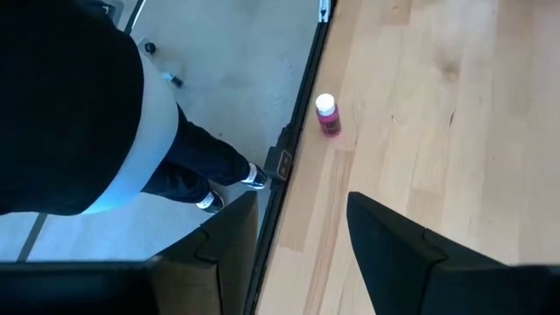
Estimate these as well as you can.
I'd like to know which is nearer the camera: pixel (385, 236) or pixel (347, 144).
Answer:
Pixel (385, 236).
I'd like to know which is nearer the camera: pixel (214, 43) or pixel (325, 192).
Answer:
Pixel (325, 192).
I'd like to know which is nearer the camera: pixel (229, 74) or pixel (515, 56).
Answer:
Pixel (515, 56).
